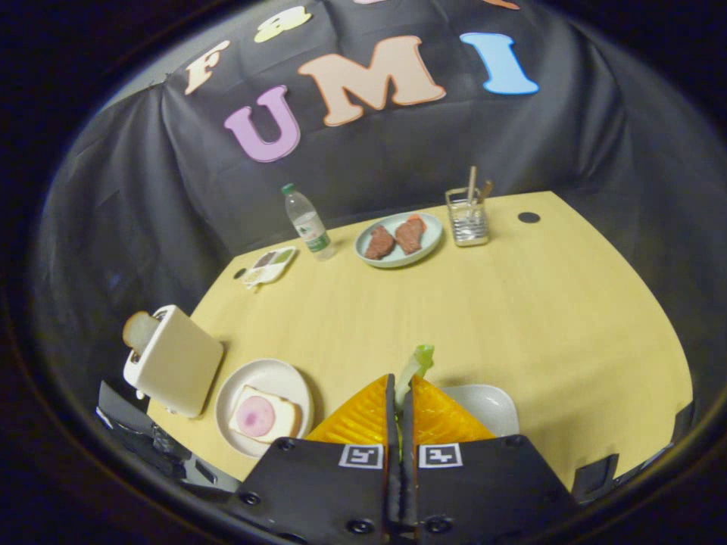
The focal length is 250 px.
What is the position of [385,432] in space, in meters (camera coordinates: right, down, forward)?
(0.006, 0.074, 0.080)

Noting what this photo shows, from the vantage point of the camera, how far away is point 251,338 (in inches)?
19.71

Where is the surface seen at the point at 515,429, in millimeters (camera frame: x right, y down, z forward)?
(154, 195, 176)

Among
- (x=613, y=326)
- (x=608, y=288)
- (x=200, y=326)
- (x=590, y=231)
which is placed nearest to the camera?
(x=613, y=326)

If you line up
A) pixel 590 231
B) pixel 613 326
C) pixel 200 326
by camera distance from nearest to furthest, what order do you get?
pixel 613 326
pixel 590 231
pixel 200 326

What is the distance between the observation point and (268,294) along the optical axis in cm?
62.6

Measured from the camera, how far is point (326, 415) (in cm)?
29.5

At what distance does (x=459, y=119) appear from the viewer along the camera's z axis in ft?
1.84

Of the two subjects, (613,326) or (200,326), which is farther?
(200,326)

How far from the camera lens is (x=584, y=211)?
22.95 inches

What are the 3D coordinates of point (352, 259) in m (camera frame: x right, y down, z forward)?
(-0.028, -0.038, 0.613)

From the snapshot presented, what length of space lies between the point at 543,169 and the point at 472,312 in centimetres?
61.6

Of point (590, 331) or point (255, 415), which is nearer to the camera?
point (590, 331)

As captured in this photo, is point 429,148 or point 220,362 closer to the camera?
point 220,362

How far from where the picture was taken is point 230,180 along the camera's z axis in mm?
832

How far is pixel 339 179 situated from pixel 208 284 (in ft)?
2.47

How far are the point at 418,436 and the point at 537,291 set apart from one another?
0.37 m

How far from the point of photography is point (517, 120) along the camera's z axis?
494mm

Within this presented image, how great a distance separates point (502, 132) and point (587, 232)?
16.83 inches

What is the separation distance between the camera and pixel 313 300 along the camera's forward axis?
0.53 meters

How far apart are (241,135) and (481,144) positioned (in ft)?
2.75

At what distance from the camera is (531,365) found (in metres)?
0.25

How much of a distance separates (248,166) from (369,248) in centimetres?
64.9
